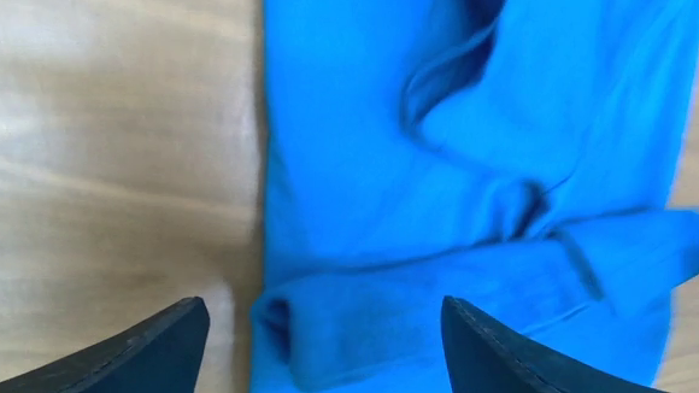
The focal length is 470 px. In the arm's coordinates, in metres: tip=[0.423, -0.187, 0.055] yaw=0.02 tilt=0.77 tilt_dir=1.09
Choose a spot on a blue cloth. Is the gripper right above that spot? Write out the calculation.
Blue cloth: at (479, 115)
Going straight down, the gripper lands at: (310, 296)
Offset right in the picture ≈ 0.070 m
Offset up in the picture ≈ 0.060 m
Picture right, in the arm's axes = (cos(yaw), sin(yaw)) = (cos(0.02), sin(0.02)) = (1.000, 0.020)
Picture up, in the arm's axes = (-sin(yaw), cos(yaw)) = (-0.020, 1.000)
Move = offset right × picture right + offset up × picture up = 0.070 × (1.000, 0.020) + 0.060 × (-0.020, 1.000) = (0.069, 0.061) m
New position = tip + move = (0.423, -0.187) + (0.069, 0.061) = (0.492, -0.126) m
Distance to move = √(0.069² + 0.061²) = 0.092 m
Lined up (within 0.02 m)? 0.092 ≥ 0.02, so no
